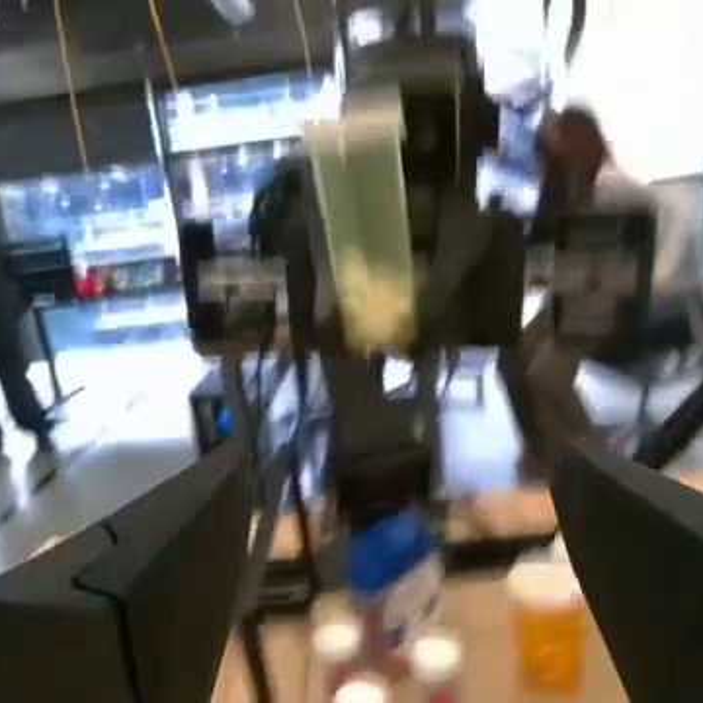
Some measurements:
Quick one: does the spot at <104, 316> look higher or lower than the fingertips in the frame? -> higher
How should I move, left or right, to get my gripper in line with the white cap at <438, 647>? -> right
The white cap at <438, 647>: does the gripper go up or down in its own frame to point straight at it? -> down
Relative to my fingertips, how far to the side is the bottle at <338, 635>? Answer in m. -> left: 0.013 m
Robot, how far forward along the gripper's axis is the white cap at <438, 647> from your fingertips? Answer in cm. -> about 16.8 cm
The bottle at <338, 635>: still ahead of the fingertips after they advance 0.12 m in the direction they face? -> yes
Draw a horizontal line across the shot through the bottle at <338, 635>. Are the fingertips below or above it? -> above
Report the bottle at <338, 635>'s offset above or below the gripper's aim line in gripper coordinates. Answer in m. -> down: 0.216 m
